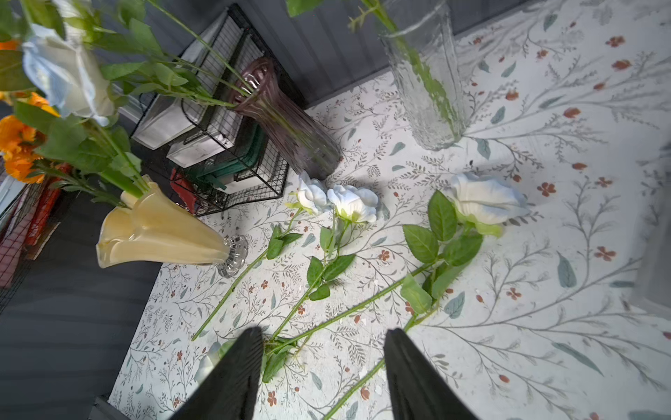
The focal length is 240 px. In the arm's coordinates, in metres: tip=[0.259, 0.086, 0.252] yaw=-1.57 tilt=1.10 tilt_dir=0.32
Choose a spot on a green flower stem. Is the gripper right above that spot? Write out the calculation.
Green flower stem: pixel (259, 258)
Going straight down, the gripper lands at: (437, 353)
Offset right in the image ≈ -0.306 m
Offset up in the image ≈ 0.158 m
Image right, in the arm's axes = (cos(yaw), sin(yaw)) = (cos(-1.57), sin(-1.57)) = (0.001, -1.000)
Image up, in the arm's axes = (-sin(yaw), cos(yaw)) = (1.000, 0.001)
Move = offset right × image right + offset up × image up = -0.306 × (0.001, -1.000) + 0.158 × (1.000, 0.001) = (0.158, 0.306) m
Goal = tip + move = (0.259, 0.086) + (0.158, 0.306) = (0.417, 0.392) m
Distance to move = √(0.158² + 0.306²) = 0.344 m
Lined up (within 0.02 m)? 0.344 ≥ 0.02, so no
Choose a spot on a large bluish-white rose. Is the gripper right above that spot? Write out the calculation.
Large bluish-white rose: pixel (355, 202)
Going straight down, the gripper lands at: (437, 353)
Offset right in the image ≈ -0.067 m
Offset up in the image ≈ 0.187 m
Image right, in the arm's axes = (cos(yaw), sin(yaw)) = (cos(-1.57), sin(-1.57)) = (0.001, -1.000)
Image up, in the arm's axes = (-sin(yaw), cos(yaw)) = (1.000, 0.001)
Move = offset right × image right + offset up × image up = -0.067 × (0.001, -1.000) + 0.187 × (1.000, 0.001) = (0.187, 0.067) m
Goal = tip + move = (0.259, 0.086) + (0.187, 0.067) = (0.446, 0.153) m
Distance to move = √(0.187² + 0.067²) = 0.199 m
Lined up (within 0.02 m)? 0.199 ≥ 0.02, so no
